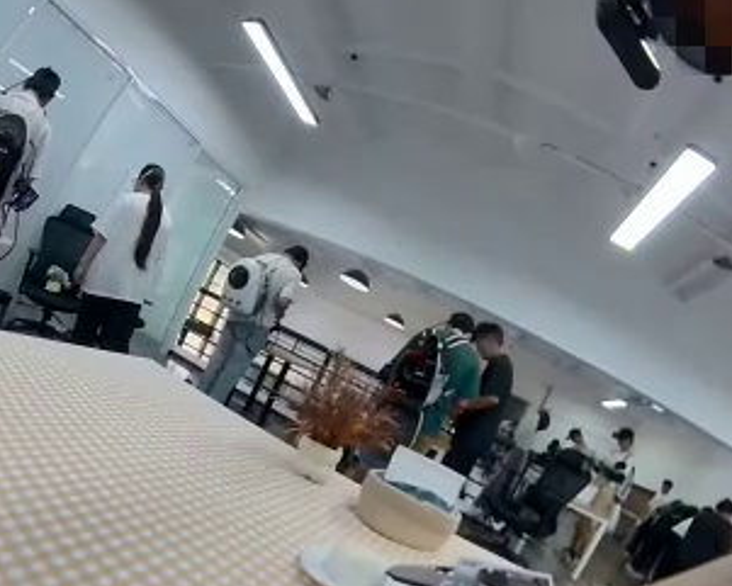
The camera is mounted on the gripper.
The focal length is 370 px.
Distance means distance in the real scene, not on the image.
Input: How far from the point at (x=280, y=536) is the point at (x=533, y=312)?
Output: 3.81 metres
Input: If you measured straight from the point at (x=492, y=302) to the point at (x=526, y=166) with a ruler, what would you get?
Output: 1.51 metres
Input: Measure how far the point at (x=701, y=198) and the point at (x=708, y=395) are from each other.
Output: 2.26 metres
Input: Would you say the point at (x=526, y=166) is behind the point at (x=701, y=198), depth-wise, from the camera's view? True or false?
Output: True
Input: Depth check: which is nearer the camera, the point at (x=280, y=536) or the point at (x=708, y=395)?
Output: The point at (x=280, y=536)
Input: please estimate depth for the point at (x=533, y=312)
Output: 3.72 metres
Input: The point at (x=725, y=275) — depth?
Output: 2.69 metres
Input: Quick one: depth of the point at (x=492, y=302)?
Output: 3.85 metres
